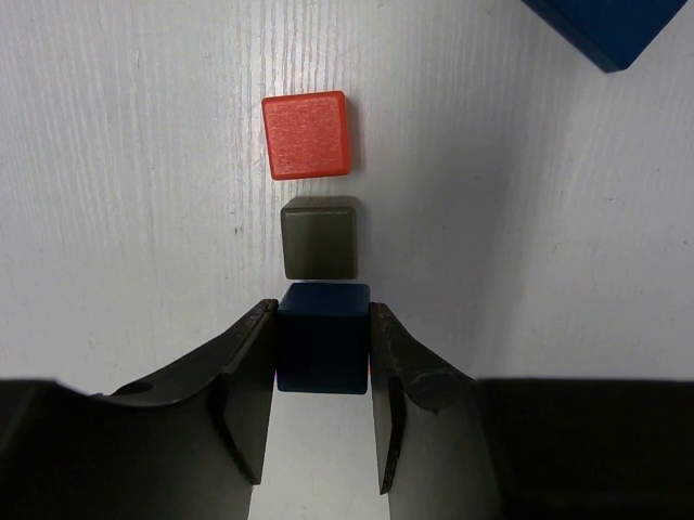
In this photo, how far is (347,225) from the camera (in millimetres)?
163

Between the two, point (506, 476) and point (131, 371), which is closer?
point (506, 476)

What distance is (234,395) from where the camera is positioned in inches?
3.49

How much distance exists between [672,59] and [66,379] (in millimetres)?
319

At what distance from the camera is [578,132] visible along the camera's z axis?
17.5cm

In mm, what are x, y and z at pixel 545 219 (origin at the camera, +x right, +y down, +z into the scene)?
(91, -20, 186)

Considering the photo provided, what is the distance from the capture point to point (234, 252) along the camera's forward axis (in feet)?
0.66

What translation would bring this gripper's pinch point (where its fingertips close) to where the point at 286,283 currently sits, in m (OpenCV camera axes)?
(-0.019, -0.008, 0.054)

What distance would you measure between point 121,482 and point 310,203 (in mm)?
134

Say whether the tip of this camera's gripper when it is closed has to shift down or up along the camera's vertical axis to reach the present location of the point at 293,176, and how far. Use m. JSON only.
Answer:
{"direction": "up", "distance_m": 0.050}

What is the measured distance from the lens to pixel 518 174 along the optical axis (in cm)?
18.1

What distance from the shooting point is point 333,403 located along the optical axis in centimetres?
22.2

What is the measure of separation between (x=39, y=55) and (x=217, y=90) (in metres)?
0.08

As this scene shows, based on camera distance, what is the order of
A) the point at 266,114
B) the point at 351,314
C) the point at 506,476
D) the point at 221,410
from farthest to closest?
the point at 266,114
the point at 351,314
the point at 221,410
the point at 506,476

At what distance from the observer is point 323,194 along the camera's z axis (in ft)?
0.62

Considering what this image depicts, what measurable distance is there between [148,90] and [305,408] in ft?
0.56

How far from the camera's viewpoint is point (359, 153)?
18.3 centimetres

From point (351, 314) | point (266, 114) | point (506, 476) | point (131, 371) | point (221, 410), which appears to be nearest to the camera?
point (506, 476)

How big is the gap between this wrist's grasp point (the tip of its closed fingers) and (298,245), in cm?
3.1

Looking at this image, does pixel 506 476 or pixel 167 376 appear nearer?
pixel 506 476

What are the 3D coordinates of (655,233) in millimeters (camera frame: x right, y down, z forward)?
(139, -13, 185)

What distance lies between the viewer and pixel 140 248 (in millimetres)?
203

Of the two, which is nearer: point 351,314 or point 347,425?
point 351,314

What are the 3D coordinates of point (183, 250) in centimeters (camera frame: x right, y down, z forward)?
(-7.4, -0.6, 20.2)

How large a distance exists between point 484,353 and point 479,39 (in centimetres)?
14.0

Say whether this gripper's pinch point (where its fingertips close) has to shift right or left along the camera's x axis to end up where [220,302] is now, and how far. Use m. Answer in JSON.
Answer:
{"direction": "left", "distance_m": 0.053}

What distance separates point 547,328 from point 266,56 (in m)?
0.18
